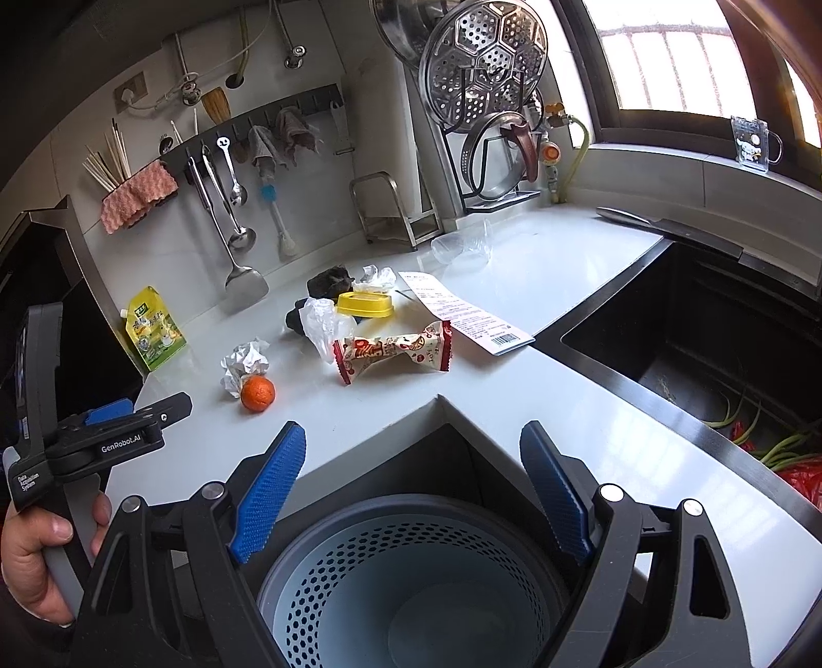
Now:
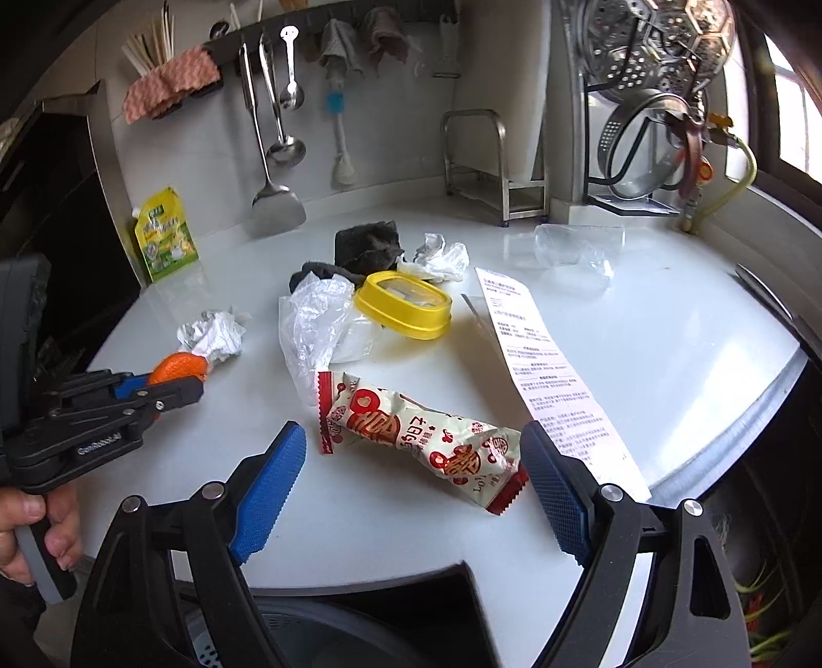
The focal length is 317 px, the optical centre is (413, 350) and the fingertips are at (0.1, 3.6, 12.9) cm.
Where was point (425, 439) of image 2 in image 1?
[395, 341]
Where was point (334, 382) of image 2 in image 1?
[340, 345]
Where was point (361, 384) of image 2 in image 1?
[356, 337]
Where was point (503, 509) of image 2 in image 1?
[448, 365]
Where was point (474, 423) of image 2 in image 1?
[418, 333]
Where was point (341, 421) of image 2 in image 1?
[351, 356]
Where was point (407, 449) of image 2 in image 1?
[388, 348]
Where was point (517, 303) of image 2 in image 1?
[427, 283]
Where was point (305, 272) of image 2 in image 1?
[301, 304]
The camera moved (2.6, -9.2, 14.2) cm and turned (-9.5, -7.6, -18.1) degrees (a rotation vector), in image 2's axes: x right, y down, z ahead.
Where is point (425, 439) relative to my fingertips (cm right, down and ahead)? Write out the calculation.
In image 1: (395, 341)
Lens distortion: small
Without the rotation = (395, 341) rotated by (9.5, 7.6, 18.1) degrees = (449, 290)
Disparity in y = 290 - 439 = -149 px
Pixels from centre = 290 - 350 = -60 px
Depth = (focal length * move down - pixels from centre * move ahead) / disparity = (317 * (-9.2) - (-60) * 14.2) / (-149) = (-2916.4 - (-852)) / (-149) = -2064.4 / (-149) = 13.9 cm
Right of the camera = (x - centre x) * depth / focal length = (425 - 413) * 13.9 / 317 = 0.5 cm
Down from the camera = (y - centre y) * depth / focal length = (439 - 350) * 13.9 / 317 = 3.9 cm
From the fingertips = (right, down, depth) - fingertips = (0.5, 3.9, 13.9) - (0.1, 3.6, 12.9) = (0.4, 0.3, 1.0) cm
If I closed now, would that point be between the fingertips? maybe
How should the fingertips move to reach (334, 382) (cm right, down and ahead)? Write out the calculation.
In image 1: (340, 345)
Lens distortion: small
Without the rotation = (340, 345) rotated by (9.5, 7.6, 18.1) degrees = (395, 277)
Disparity in y = 277 - 382 = -105 px
Pixels from centre = 277 - 350 = -73 px
Depth = (focal length * move down - pixels from centre * move ahead) / disparity = (317 * (-9.2) - (-73) * 14.2) / (-105) = (-2916.4 - (-1036.6)) / (-105) = -1879.8 / (-105) = 17.9 cm
Right of the camera: about -4.6 cm
Down from the camera: about 1.9 cm
From the fingertips = (right, down, depth) - fingertips = (-4.6, 1.9, 17.9) - (0.1, 3.6, 12.9) = (-4.7, -1.7, 5.0) cm
If I closed now, would that point be between the fingertips? no
